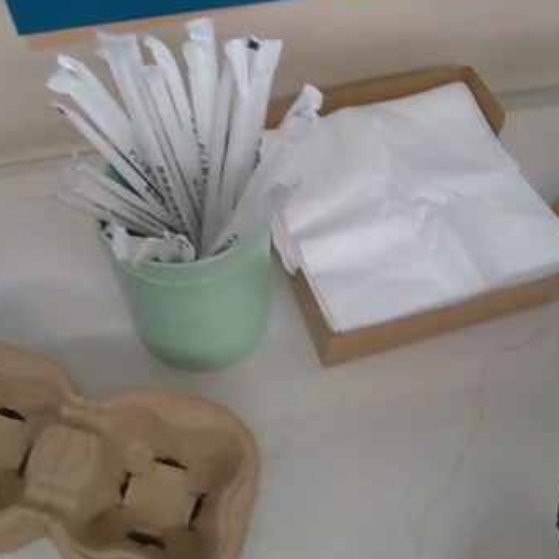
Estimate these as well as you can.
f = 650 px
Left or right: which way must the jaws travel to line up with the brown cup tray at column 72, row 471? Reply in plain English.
From the hand's current position, the brown cup tray at column 72, row 471 is to the left.
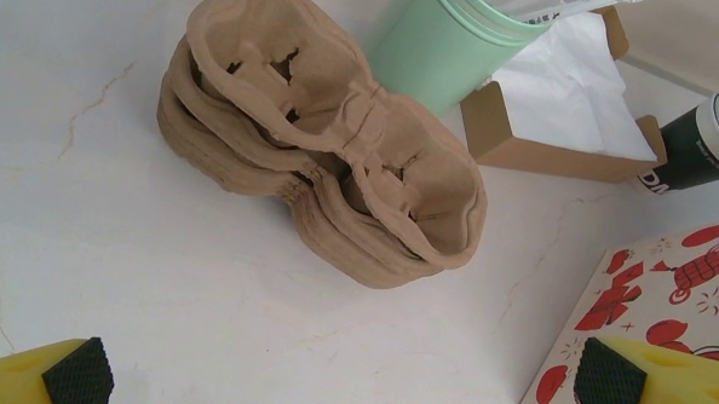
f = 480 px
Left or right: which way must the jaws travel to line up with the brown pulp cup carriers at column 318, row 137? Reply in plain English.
From the hand's current position, the brown pulp cup carriers at column 318, row 137 is to the left.
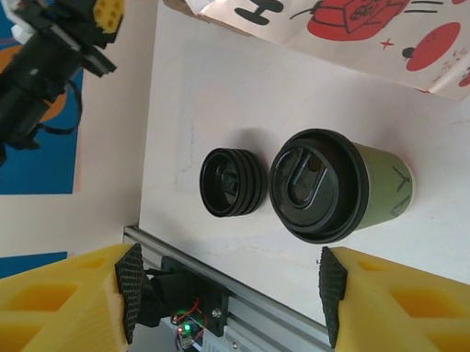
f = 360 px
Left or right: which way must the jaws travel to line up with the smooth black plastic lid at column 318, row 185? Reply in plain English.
From the hand's current position, the smooth black plastic lid at column 318, row 185 is to the right.
